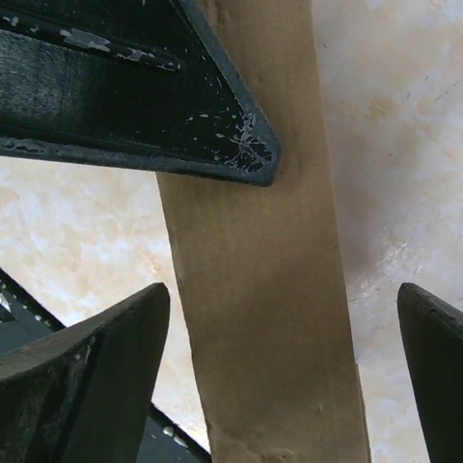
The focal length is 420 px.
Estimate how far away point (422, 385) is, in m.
0.121
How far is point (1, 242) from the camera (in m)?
0.231
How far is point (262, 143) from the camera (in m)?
0.107
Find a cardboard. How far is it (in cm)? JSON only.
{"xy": [253, 235], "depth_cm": 12.3}
